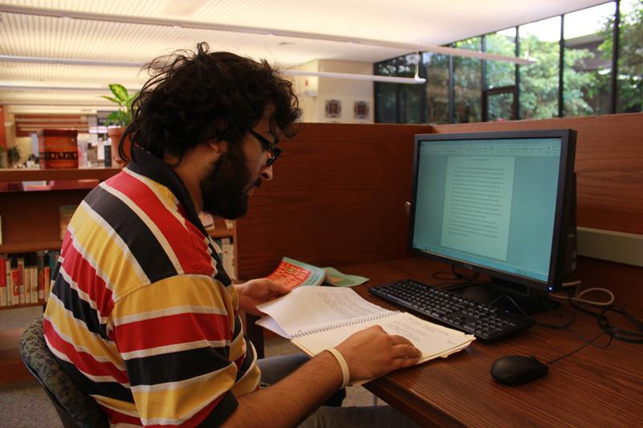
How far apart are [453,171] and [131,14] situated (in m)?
6.84

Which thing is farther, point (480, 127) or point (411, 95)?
point (411, 95)

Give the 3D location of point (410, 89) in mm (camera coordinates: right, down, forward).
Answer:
(1858, -2607, 10523)

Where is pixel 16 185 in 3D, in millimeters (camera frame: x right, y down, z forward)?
(-1714, -163, 2826)

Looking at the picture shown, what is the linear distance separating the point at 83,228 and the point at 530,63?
7.56 meters

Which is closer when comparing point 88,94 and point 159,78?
point 159,78

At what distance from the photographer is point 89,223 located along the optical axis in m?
0.78

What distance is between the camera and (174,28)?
7605mm

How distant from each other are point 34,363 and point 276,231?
0.85 m

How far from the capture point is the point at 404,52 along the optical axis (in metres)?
10.2

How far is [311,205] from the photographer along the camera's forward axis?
157 centimetres

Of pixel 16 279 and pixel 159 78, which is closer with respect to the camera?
pixel 159 78

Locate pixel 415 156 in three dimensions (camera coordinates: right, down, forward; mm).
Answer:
(269, -164, 1444)

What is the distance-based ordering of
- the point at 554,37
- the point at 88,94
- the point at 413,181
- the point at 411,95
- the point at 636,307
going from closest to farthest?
1. the point at 636,307
2. the point at 413,181
3. the point at 554,37
4. the point at 411,95
5. the point at 88,94

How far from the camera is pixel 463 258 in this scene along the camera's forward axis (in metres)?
1.29

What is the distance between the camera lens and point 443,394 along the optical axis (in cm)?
81

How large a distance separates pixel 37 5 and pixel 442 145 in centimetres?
666

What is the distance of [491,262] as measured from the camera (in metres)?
1.22

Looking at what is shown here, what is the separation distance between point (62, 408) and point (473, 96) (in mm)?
9123

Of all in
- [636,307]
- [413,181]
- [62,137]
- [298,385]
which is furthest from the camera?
[62,137]

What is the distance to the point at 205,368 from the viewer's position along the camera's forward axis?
0.70 meters

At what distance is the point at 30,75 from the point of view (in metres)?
11.8

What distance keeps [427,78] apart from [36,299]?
8591 mm
